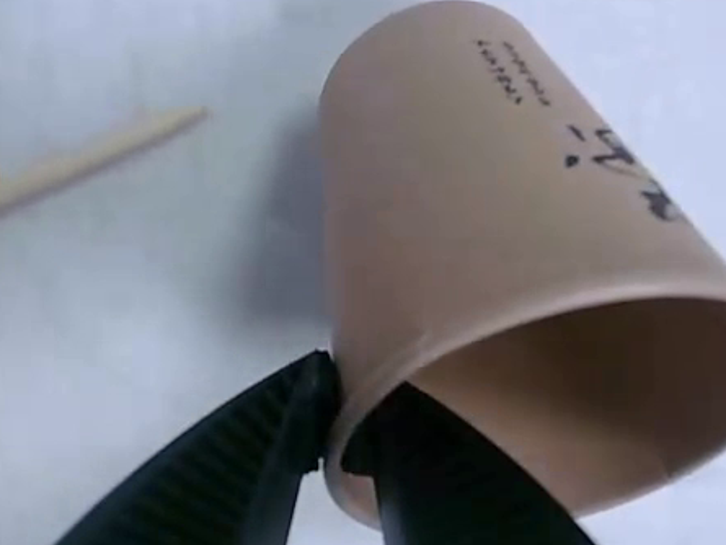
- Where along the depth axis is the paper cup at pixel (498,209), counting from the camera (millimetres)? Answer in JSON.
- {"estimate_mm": 111}
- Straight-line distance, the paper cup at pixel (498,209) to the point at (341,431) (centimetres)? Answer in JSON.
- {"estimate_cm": 4.4}
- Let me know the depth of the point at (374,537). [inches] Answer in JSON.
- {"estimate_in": 8.0}
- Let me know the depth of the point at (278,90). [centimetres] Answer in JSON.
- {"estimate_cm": 18.2}
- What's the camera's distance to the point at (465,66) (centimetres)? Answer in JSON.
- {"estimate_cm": 14.0}
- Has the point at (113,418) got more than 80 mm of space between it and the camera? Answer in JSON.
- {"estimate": true}
